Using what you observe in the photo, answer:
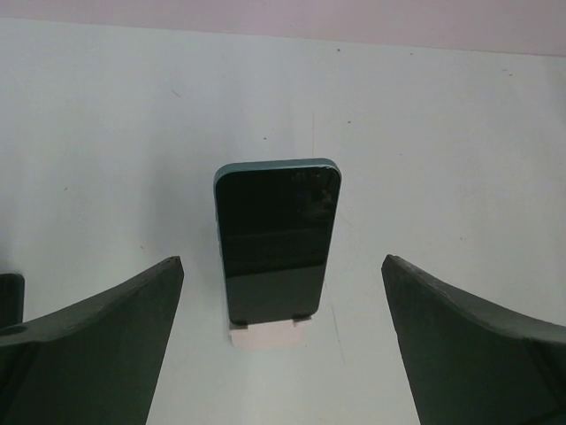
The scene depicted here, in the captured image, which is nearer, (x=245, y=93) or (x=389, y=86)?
(x=245, y=93)

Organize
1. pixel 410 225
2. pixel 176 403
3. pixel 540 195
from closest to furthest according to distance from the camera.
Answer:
pixel 176 403 → pixel 410 225 → pixel 540 195

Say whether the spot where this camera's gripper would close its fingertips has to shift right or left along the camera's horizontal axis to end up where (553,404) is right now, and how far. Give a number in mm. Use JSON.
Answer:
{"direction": "right", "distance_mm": 48}

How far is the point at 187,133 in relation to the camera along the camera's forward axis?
0.36 m

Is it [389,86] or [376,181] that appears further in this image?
[389,86]

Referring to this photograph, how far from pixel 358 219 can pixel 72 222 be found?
0.917 feet

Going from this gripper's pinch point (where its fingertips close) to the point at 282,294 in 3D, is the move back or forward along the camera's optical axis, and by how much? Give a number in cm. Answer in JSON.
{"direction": "forward", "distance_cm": 11.0}

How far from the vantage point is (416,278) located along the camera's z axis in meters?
0.11

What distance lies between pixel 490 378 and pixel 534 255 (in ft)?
1.27

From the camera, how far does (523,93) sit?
1.386 feet

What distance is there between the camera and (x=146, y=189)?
1.111 feet

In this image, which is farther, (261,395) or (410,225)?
(410,225)

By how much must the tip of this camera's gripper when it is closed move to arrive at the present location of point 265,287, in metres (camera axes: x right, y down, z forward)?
(-0.013, 0.034, 0.102)

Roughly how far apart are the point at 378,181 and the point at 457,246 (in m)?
0.11

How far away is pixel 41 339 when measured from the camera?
0.07m

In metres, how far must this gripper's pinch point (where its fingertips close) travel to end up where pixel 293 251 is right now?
0.08

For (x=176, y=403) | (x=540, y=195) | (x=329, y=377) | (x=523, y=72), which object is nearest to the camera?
(x=176, y=403)

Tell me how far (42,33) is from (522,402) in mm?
473

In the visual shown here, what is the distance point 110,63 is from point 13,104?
101 millimetres

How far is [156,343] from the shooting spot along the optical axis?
120 mm

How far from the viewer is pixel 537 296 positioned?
371mm

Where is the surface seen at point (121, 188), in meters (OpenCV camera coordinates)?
(-0.161, -0.027, 0.336)

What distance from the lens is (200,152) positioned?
0.35 metres

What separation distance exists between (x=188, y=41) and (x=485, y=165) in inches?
14.30

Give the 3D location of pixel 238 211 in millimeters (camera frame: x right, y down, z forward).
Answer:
(-28, -2, 201)

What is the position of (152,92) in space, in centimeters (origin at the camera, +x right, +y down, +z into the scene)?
(-14.0, -12.8, 35.9)

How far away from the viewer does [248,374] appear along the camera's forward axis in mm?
317
